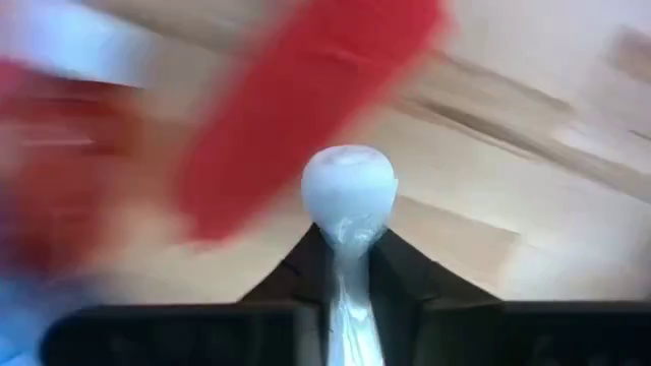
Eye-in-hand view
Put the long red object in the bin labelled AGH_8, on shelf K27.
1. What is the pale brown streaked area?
A wood-grain surface
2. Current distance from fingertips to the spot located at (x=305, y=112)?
That's about 61 mm.
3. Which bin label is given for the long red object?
AGH_8
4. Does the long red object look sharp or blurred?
Blurred
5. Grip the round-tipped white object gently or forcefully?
Gently
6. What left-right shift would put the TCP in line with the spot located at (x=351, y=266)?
About 3 mm to the left, I think.
